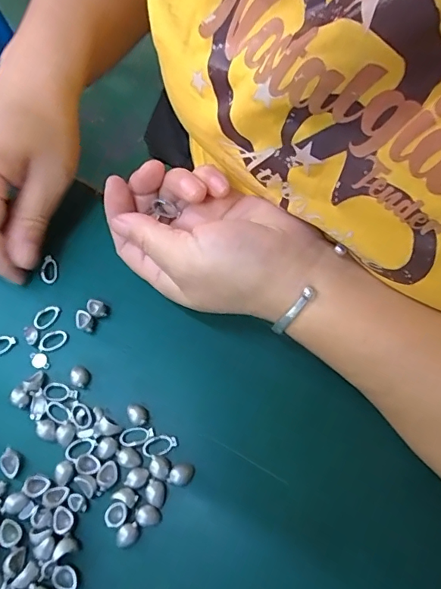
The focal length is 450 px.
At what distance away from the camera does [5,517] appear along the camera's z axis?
8.81 inches

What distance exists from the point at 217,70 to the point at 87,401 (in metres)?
0.184

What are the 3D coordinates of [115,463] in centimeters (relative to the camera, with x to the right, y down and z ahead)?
(-5.4, 8.7, 23.3)

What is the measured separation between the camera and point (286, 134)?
198mm

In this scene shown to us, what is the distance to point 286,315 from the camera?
0.722 feet

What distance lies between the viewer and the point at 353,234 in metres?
0.199

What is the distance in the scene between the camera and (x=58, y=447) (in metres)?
0.240

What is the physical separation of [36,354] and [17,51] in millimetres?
175

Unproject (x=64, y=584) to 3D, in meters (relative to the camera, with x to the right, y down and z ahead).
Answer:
(-0.073, 0.136, 0.210)

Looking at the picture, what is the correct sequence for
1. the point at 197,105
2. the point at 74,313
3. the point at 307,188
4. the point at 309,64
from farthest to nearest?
the point at 74,313 > the point at 197,105 > the point at 307,188 > the point at 309,64

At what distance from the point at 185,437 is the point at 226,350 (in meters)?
0.052

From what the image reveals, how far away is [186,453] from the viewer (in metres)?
0.235

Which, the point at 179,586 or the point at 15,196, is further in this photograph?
the point at 15,196

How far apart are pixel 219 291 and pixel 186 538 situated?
122 millimetres

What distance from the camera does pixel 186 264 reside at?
0.215 metres

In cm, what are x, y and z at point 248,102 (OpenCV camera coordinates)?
(1.2, -8.4, 19.7)

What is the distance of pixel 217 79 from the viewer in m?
0.210

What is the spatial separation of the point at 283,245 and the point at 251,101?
0.219 feet

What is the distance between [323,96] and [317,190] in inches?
1.63

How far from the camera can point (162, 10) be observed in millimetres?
221

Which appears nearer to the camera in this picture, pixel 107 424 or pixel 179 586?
pixel 179 586

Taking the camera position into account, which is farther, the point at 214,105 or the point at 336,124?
the point at 214,105

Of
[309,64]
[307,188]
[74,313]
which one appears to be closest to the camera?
[309,64]
